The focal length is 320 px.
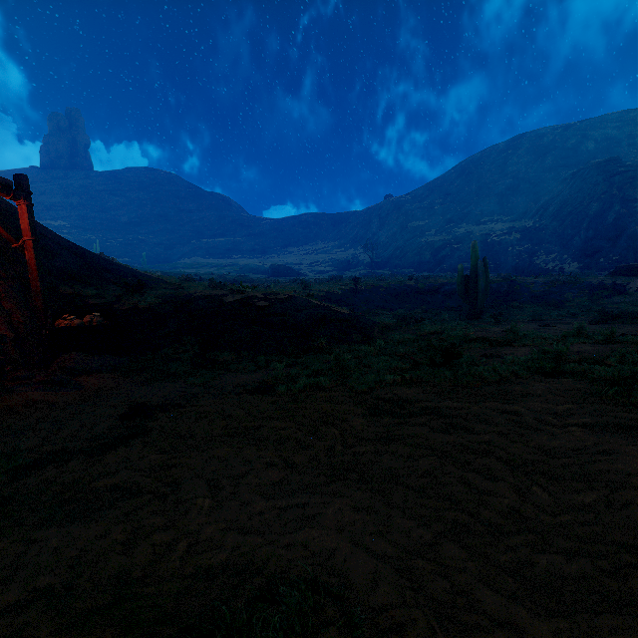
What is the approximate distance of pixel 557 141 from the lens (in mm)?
67188

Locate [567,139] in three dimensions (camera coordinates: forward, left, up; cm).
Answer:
(6550, -5107, 3695)

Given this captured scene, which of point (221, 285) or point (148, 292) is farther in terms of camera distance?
point (221, 285)

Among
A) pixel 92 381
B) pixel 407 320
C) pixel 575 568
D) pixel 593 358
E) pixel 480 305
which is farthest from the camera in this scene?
pixel 480 305

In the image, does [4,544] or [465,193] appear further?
[465,193]

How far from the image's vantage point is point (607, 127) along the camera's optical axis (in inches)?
2450

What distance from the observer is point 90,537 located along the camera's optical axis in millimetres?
1751

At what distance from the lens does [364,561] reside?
4.68 ft

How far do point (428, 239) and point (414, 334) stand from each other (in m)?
53.2

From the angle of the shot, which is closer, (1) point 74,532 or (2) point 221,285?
(1) point 74,532

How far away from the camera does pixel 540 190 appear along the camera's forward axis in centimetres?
5903

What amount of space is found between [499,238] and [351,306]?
38.3 meters

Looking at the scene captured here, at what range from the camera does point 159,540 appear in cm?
166

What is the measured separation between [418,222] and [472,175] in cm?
2338

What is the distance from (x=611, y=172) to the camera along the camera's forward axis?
146 feet

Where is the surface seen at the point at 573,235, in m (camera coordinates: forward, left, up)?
(40.53, -32.36, 10.58)

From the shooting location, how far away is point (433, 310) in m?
21.7

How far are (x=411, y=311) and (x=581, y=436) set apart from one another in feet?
63.5

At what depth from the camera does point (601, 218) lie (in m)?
39.3

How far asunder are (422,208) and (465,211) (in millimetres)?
12688

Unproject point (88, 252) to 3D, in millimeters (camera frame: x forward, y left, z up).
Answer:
(13242, 9580, 2752)

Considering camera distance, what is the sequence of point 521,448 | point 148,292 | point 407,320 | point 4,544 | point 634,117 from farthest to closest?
1. point 634,117
2. point 407,320
3. point 148,292
4. point 521,448
5. point 4,544

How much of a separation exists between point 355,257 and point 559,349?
6875 centimetres
